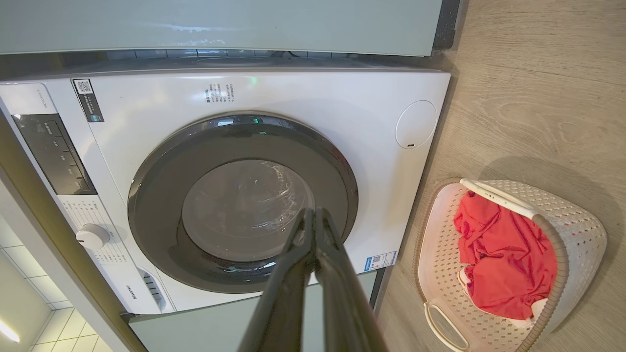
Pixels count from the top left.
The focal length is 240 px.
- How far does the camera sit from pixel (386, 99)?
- Maybe 0.508 m.
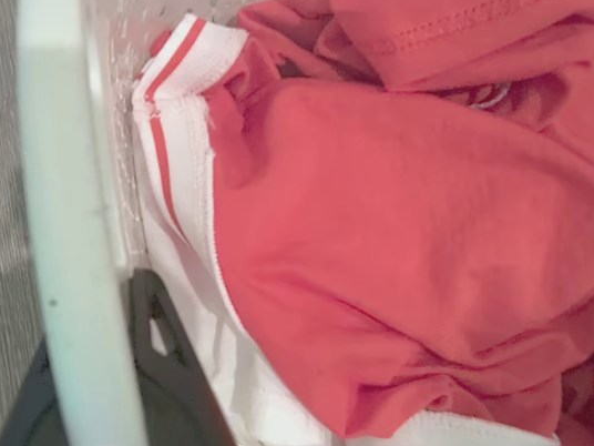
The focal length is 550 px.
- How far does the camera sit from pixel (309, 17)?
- Maybe 0.191 m.
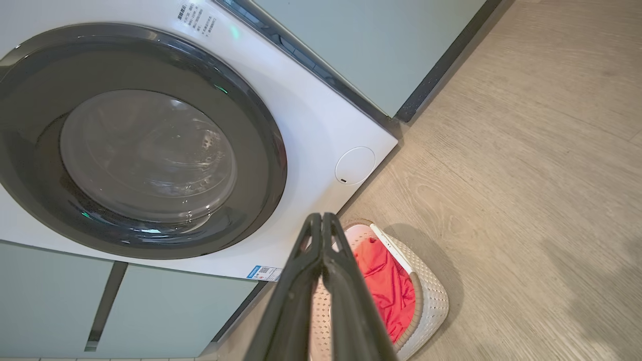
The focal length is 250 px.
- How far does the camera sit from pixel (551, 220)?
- Maybe 0.365 m.
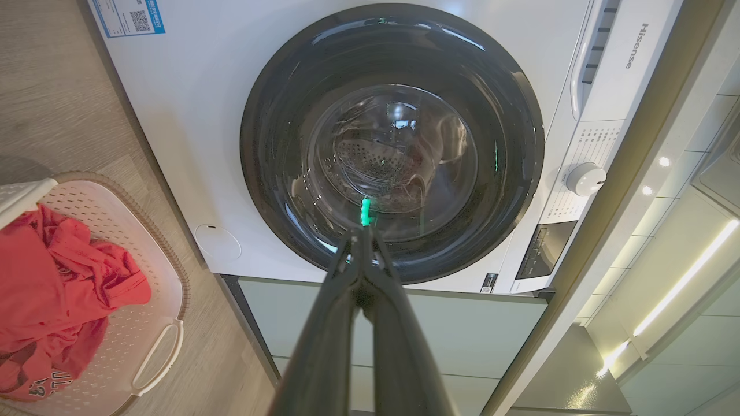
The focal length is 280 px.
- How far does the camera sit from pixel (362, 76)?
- Maybe 0.406 m.
